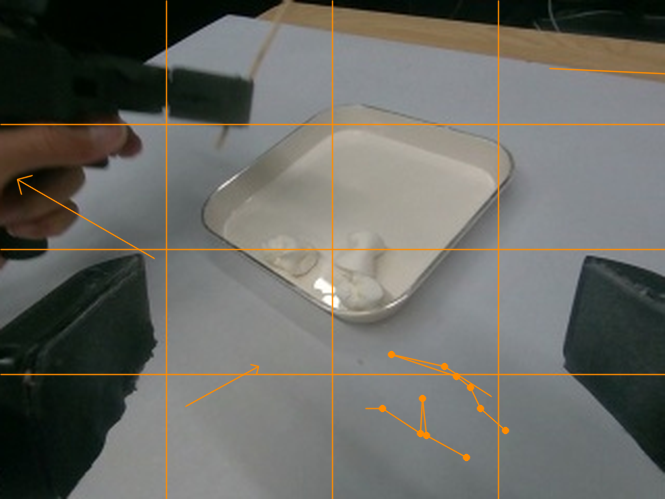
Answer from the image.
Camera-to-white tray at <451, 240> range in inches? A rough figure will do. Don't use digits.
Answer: Nine inches
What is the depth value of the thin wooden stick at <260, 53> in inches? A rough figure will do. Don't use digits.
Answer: Nineteen inches
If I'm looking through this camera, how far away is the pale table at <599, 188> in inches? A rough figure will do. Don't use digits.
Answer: Ten inches
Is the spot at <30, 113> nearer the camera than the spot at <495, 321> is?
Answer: Yes
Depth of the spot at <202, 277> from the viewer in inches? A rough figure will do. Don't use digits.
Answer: Eleven inches
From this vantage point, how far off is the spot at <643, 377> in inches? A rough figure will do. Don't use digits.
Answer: Three inches
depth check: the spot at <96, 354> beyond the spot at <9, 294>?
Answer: No
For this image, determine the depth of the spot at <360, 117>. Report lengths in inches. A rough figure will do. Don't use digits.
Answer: Thirteen inches
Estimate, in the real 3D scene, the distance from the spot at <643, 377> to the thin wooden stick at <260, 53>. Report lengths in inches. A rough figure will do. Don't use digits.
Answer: Nineteen inches
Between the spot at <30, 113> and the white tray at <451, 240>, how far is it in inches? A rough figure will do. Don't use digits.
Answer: Eight inches
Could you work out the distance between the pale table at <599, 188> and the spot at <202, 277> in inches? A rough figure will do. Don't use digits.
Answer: Nine inches
